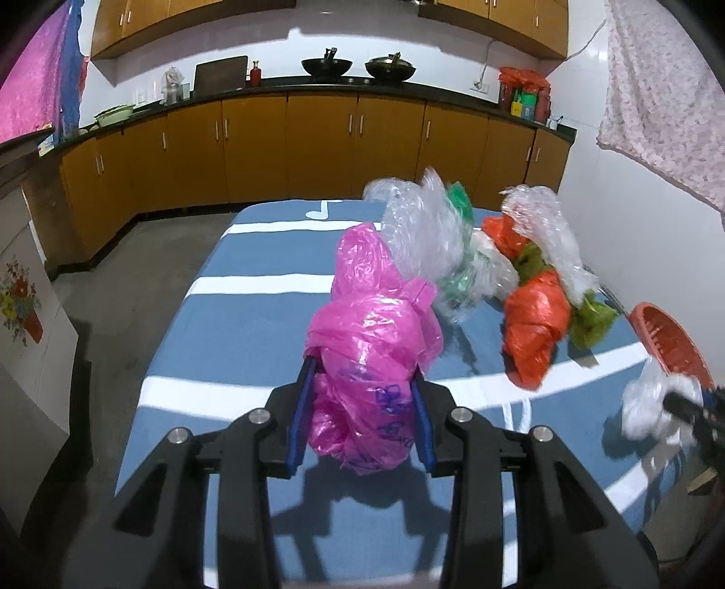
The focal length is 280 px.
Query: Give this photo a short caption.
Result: Robot gripper lifting a bag in a kitchen
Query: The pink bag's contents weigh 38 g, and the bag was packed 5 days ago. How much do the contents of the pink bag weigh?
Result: 38 g
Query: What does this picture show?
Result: A pair of black robot grippers holds up a pink plastic bag over a table with a blue and white striped covering, with more plastic bags on the table and wooden kitchen cabinets behind.
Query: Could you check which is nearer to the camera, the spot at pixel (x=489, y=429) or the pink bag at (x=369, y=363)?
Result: the spot at pixel (x=489, y=429)
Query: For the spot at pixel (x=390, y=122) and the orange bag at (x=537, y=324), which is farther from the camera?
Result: the spot at pixel (x=390, y=122)
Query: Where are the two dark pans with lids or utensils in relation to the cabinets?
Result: They are on the dark countertop above the lower wooden cabinets.
